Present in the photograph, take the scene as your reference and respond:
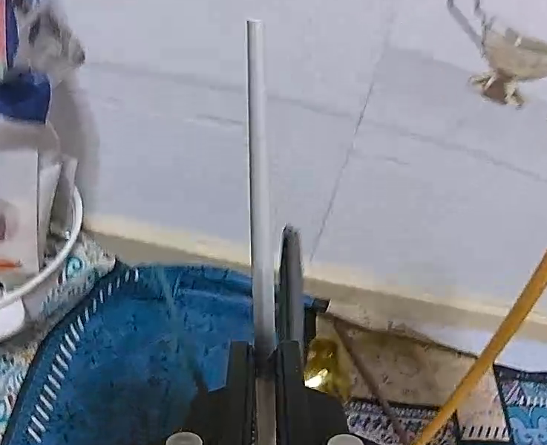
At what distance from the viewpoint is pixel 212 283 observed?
433 millimetres

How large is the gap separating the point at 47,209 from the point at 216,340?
7.73 inches

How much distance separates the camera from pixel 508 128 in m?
0.341

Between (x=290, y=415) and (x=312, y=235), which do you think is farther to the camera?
(x=312, y=235)

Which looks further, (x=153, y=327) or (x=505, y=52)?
(x=153, y=327)

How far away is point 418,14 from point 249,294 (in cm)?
29.7

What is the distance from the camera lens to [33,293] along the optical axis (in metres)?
0.287

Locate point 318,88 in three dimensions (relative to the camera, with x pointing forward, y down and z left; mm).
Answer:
(338, -103, -34)

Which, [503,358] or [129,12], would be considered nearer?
[129,12]

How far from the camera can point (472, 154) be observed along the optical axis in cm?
35.9

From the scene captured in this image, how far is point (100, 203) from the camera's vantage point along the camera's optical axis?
419 mm

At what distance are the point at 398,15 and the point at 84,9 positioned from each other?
0.237 m

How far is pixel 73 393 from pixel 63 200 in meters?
0.158

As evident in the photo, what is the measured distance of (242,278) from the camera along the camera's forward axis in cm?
43.0

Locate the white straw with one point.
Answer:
(254, 179)

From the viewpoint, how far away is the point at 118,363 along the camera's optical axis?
35.9 cm

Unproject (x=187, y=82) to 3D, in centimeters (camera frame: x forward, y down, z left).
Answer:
(34.3, -11.0, 6.7)

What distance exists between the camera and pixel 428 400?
0.398 metres
